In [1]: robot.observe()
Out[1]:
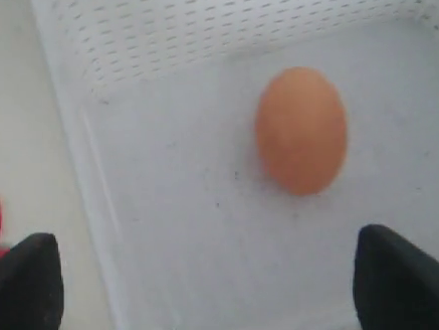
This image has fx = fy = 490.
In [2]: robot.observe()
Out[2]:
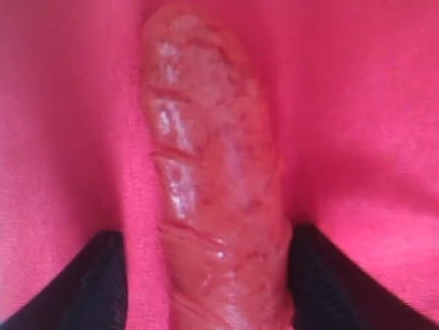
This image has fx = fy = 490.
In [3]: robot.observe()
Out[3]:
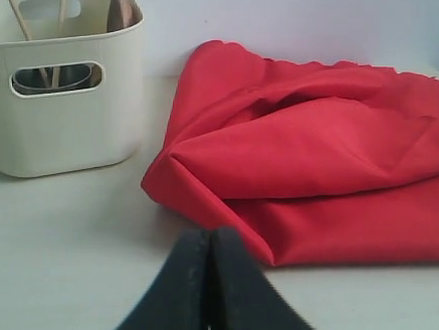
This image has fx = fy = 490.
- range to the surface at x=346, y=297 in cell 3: 0.376m
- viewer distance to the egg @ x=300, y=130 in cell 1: 0.219m
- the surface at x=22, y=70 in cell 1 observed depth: 0.258m
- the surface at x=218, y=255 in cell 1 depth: 0.231m
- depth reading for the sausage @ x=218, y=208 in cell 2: 0.106m
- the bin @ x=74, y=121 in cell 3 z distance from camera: 0.460m
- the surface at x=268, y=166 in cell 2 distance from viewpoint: 0.107m
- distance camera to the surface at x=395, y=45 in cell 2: 0.112m
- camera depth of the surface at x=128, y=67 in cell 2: 0.117m
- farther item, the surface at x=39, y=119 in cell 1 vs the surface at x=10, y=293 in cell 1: the surface at x=39, y=119 in cell 1
